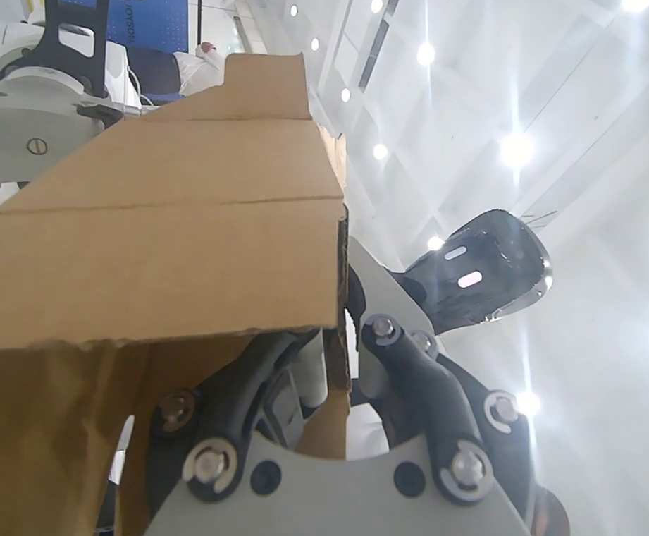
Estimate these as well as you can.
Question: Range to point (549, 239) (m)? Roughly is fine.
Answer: ~3.91 m

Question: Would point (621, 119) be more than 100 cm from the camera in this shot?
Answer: yes

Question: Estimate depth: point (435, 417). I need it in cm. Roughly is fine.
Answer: ~7 cm

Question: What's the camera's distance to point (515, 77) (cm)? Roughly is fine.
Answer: ~346 cm

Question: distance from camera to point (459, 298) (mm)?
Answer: ~540 mm

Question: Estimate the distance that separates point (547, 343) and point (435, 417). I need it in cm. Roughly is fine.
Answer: ~489 cm

